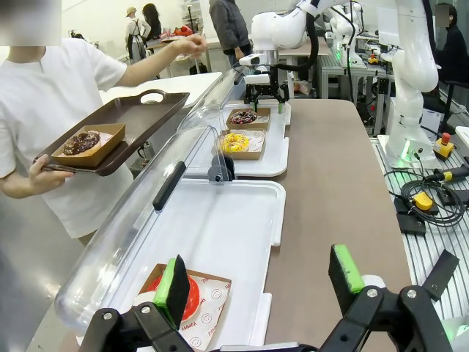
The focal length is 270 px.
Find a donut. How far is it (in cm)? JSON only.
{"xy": [246, 116], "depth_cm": 86.8}
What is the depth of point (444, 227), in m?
0.574
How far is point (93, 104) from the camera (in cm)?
66.4
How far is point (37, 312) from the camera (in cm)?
126.4
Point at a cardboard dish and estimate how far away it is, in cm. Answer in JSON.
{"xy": [59, 157], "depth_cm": 47.2}
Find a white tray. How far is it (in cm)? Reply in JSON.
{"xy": [225, 247], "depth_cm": 49.4}
